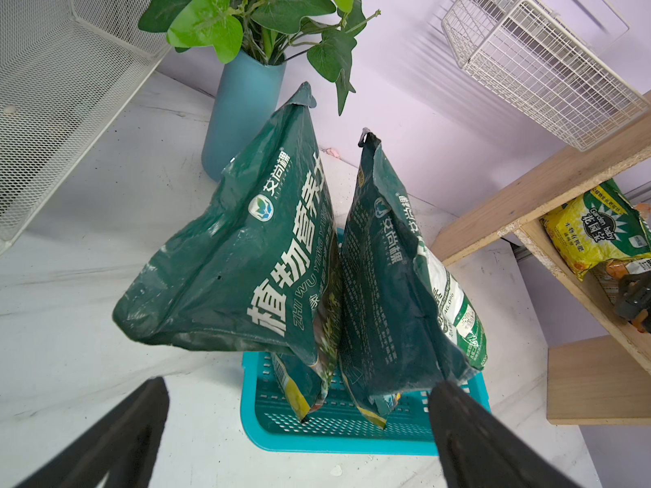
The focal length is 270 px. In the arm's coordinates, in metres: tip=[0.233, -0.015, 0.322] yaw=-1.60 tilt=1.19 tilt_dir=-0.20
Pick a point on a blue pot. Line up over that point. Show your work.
Blue pot: pixel (250, 82)
Where the gripper would land: (202, 454)
Gap right in the image ≈ -0.047 m (measured in the arm's xy plane; from this camera angle, the point appears right of the landing spot)
Gap up in the image ≈ 0.341 m
Image right, in the arm's axes = (cos(yaw), sin(yaw)) = (cos(-1.60), sin(-1.60)) = (-0.029, -1.000)
Image up, in the arm's axes = (-sin(yaw), cos(yaw)) = (1.000, -0.029)
Move = gap right × image right + gap up × image up = -0.047 × (-0.029, -1.000) + 0.341 × (1.000, -0.029) = (0.342, 0.037) m
New position = tip + move = (0.233, -0.015) + (0.342, 0.037) = (0.575, 0.022) m
Length of the move = √(0.342² + 0.037²) = 0.344 m
Lined up before the move (within 0.02 m)? 0.344 ≥ 0.02, so no
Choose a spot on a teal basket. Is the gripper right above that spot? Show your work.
Teal basket: pixel (335, 431)
Where the gripper would land: (202, 454)
Gap right in the image ≈ 0.124 m
Gap up in the image ≈ 0.017 m
Image right, in the arm's axes = (cos(yaw), sin(yaw)) = (cos(-1.60), sin(-1.60)) = (-0.029, -1.000)
Image up, in the arm's axes = (-sin(yaw), cos(yaw)) = (1.000, -0.029)
Move = gap right × image right + gap up × image up = 0.124 × (-0.029, -1.000) + 0.017 × (1.000, -0.029) = (0.013, -0.124) m
New position = tip + move = (0.233, -0.015) + (0.013, -0.124) = (0.246, -0.139) m
Length of the move = √(0.013² + (-0.124)²) = 0.125 m
Lined up (within 0.02 m)? 0.125 ≥ 0.02, so no
